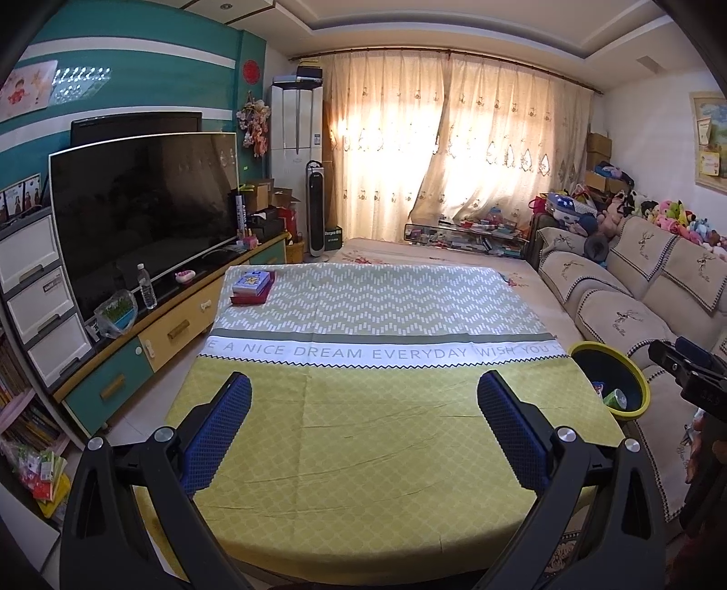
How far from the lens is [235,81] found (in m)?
1.68

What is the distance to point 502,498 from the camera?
186 millimetres

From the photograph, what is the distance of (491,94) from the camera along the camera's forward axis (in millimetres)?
2030

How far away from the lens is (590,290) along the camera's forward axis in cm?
126.0

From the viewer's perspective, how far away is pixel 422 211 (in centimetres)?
281.8

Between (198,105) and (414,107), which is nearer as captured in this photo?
(198,105)

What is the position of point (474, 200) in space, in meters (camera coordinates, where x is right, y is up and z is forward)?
(1.190, 1.038, 2.643)

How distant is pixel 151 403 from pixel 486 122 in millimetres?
3461

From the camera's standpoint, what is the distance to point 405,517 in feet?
0.59

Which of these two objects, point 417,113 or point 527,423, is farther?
point 417,113

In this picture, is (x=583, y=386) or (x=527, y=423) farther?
(x=583, y=386)

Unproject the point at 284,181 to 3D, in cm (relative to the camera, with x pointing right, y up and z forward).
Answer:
(-71.3, 109.6, 238.2)

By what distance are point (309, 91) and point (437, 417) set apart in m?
2.80

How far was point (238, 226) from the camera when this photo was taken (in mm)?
1917

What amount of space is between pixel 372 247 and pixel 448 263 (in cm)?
75.2

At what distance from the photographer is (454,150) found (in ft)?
8.05

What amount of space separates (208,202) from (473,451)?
198.6 centimetres
